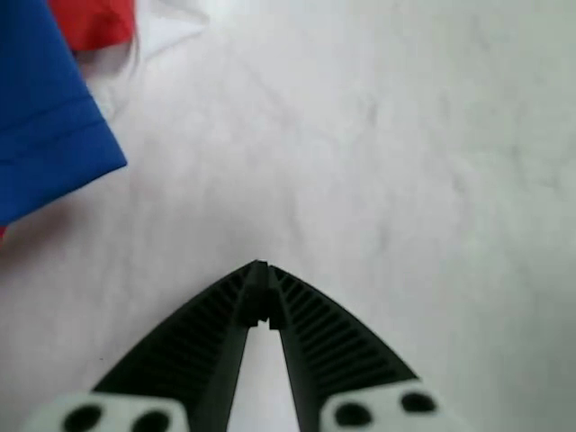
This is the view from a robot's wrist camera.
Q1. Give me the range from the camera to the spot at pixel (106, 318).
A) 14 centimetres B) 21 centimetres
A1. A

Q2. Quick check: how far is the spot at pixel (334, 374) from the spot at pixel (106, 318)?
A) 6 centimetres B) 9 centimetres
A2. B

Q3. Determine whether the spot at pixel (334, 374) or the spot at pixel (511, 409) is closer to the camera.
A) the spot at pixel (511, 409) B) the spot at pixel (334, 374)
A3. B

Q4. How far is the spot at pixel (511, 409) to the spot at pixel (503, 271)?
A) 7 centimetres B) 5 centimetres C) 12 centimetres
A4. B

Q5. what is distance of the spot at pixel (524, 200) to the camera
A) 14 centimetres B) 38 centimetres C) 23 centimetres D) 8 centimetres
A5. A

